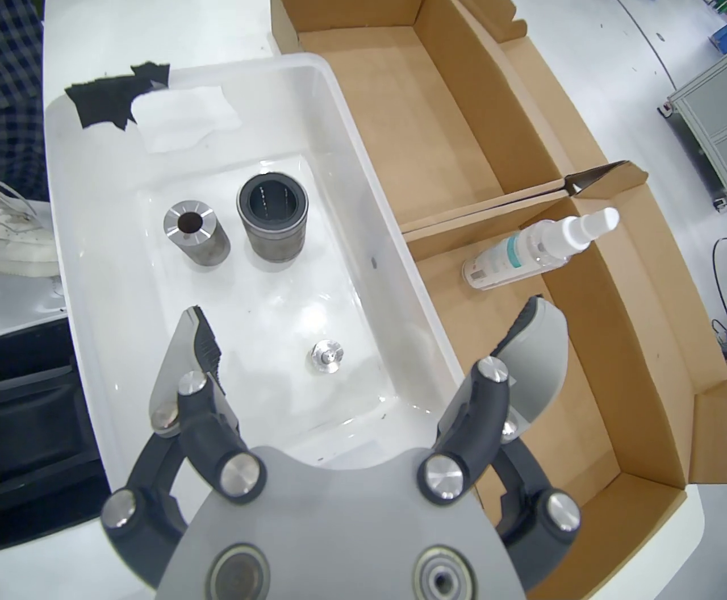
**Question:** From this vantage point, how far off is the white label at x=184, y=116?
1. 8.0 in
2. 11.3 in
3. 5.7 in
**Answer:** 1

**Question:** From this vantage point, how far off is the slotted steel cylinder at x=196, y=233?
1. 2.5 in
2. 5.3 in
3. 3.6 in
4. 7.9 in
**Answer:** 4

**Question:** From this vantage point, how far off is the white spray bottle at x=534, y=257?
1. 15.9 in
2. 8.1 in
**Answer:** 2

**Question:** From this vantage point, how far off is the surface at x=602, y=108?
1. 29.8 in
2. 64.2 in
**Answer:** 2

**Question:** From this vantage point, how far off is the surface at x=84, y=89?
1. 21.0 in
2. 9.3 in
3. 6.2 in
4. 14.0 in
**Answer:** 3

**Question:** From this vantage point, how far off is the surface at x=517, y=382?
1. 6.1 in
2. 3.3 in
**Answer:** 2

